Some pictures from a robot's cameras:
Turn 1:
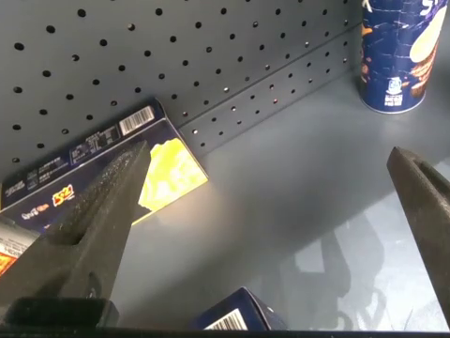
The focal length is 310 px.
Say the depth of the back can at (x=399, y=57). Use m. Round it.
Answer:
~0.27m
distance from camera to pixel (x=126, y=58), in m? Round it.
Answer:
~0.26m
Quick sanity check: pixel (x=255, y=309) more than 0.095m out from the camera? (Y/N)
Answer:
Y
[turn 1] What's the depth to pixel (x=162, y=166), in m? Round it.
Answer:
~0.30m
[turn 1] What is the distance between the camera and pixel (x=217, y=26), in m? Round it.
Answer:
~0.27m
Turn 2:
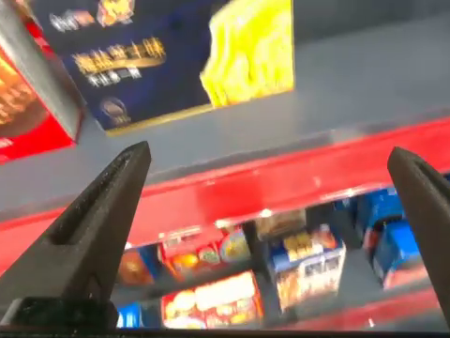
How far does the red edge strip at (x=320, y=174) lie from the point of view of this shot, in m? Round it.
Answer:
~0.21m
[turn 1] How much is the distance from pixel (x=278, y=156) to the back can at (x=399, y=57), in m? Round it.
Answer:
~0.15m
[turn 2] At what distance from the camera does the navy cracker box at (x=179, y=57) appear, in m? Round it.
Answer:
~0.22m
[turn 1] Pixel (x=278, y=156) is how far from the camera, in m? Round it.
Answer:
~0.34m
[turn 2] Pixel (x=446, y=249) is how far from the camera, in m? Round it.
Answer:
~0.08m
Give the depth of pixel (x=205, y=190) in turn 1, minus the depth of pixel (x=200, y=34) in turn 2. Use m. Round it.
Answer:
0.13m
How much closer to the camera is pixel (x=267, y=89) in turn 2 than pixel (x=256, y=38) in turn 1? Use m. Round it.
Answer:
0.05m
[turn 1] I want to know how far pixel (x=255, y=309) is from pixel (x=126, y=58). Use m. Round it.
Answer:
~0.22m
